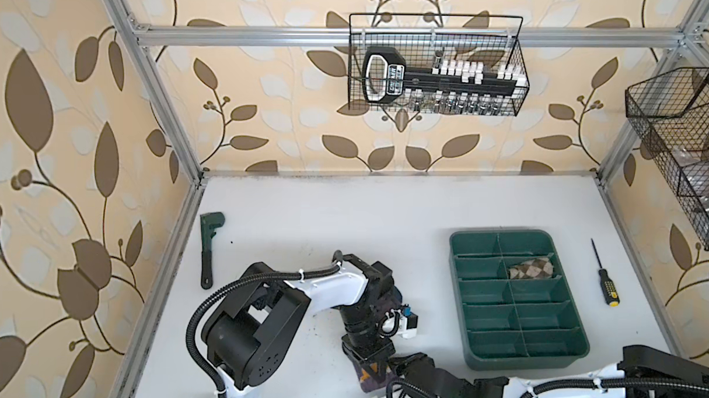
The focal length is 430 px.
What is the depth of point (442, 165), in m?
1.235
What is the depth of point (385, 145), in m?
1.177
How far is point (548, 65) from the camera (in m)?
1.013
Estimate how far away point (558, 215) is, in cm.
114.0
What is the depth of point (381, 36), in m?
0.922
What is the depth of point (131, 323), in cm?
96.7
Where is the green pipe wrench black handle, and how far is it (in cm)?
(210, 221), 110.5 cm
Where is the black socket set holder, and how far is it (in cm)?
(447, 87), 84.4 cm
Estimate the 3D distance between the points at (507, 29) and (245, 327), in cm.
80.9
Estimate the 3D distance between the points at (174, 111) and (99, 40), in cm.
26.1
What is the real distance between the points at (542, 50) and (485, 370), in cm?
71.8
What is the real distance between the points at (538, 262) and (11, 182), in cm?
97.5
